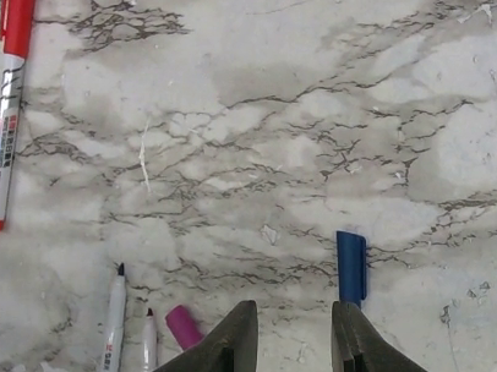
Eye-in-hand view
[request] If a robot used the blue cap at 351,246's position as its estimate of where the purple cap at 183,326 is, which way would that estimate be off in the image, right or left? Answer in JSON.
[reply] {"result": "right"}
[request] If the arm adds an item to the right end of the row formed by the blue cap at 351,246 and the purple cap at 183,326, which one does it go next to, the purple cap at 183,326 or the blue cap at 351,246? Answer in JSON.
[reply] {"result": "the blue cap"}
